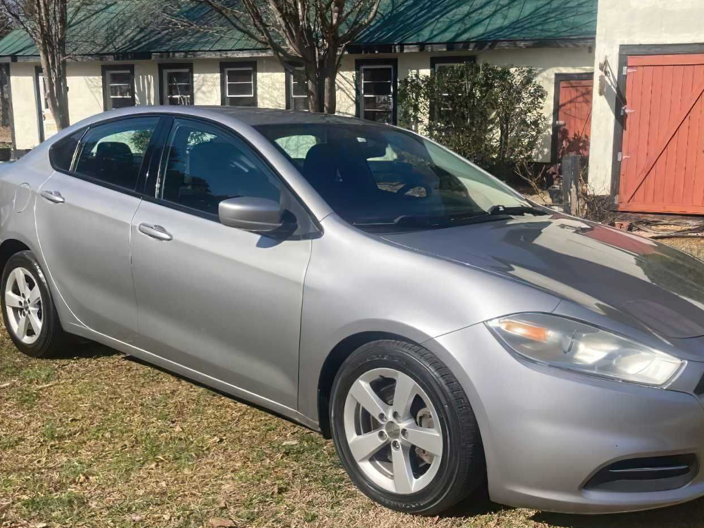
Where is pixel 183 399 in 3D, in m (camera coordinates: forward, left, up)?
(4.49, 0.94, -0.75)

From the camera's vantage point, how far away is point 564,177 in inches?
371

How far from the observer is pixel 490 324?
2904mm

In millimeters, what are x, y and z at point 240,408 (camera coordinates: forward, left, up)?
(4354, 600, -785)

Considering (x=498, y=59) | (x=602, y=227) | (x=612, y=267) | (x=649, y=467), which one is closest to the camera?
(x=649, y=467)

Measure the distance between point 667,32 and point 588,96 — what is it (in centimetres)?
382

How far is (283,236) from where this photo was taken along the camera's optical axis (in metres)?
3.56

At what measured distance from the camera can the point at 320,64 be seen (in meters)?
12.2

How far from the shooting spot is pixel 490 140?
15.1 metres

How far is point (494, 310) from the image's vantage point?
293 centimetres

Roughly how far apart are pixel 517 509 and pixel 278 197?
5.65 feet

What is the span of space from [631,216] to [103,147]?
9.06m

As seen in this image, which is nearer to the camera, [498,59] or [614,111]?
[614,111]

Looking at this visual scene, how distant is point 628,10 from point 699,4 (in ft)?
3.21

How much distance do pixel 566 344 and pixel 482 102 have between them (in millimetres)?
12645

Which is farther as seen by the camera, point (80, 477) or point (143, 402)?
point (143, 402)

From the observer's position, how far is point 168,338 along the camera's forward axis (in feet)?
13.3

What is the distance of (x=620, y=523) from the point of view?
3.17 m

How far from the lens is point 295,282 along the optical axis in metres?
3.44

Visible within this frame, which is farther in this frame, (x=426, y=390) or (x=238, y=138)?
(x=238, y=138)

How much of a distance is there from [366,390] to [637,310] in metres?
1.10

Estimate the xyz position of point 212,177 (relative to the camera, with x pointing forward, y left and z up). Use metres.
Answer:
(3.99, 0.69, 0.42)

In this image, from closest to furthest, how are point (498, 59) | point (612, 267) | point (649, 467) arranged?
1. point (649, 467)
2. point (612, 267)
3. point (498, 59)
